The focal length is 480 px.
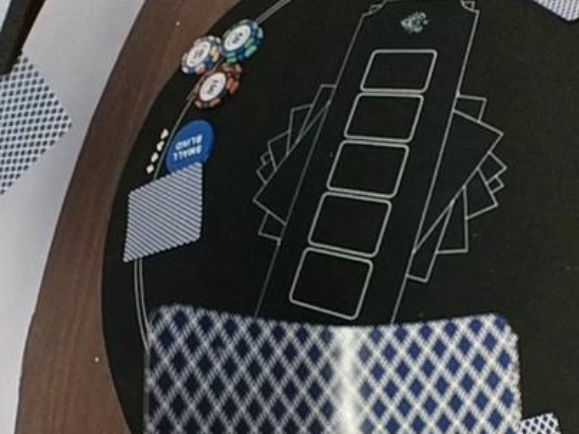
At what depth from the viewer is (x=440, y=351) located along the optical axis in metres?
0.067

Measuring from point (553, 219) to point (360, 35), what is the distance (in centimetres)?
19.1

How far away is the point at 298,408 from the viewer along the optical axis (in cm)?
6.4

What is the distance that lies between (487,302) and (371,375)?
17.1cm

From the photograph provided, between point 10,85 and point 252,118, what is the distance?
0.613ft

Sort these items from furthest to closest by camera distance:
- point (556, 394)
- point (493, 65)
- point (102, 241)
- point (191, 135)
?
1. point (102, 241)
2. point (191, 135)
3. point (493, 65)
4. point (556, 394)

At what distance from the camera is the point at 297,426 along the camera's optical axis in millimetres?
63

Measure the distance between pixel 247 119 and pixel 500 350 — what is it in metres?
0.308

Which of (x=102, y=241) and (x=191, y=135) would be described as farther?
(x=102, y=241)

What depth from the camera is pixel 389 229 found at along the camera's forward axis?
25.8cm

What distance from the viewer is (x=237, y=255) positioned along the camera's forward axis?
1.022 feet

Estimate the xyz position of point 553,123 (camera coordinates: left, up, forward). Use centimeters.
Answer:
(-13.8, 5.3, 22.7)

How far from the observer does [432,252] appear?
0.240 meters

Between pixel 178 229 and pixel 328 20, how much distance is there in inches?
7.58

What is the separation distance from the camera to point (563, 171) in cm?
21.6

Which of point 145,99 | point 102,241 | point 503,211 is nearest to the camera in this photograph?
point 503,211

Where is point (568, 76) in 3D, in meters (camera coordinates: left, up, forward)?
(-0.152, 0.083, 0.231)

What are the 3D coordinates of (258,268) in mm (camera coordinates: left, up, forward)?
(19, -32, 298)

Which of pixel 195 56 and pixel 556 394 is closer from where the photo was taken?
pixel 556 394

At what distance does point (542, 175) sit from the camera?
22.1cm

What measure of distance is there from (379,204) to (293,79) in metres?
0.130

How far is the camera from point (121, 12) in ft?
1.771
